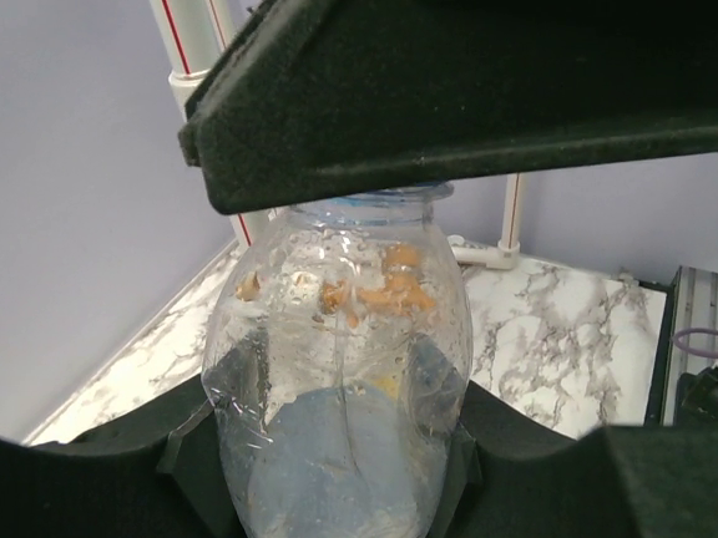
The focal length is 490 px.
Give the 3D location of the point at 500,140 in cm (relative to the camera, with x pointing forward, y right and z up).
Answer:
(7.0, 2.0, 1.8)

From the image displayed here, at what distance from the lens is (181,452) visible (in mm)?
71

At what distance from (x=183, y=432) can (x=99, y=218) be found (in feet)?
2.33

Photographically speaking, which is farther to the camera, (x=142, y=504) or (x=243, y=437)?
(x=243, y=437)

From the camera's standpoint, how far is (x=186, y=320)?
2.599 feet

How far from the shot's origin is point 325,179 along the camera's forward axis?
0.07 meters

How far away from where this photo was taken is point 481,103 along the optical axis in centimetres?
6.7

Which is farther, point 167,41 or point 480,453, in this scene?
point 167,41

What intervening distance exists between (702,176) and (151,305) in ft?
2.77

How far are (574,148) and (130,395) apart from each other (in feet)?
2.45

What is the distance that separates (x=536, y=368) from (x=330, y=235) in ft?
2.09

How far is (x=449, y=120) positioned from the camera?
67mm

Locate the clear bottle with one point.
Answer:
[338, 389]

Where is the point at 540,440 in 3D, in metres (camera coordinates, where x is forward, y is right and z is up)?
(0.072, 0.027, -0.026)

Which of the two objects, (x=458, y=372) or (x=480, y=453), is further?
(x=458, y=372)

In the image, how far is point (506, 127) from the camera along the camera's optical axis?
0.228ft

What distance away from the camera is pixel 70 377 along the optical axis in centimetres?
70.9

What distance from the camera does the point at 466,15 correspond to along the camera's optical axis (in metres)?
0.06
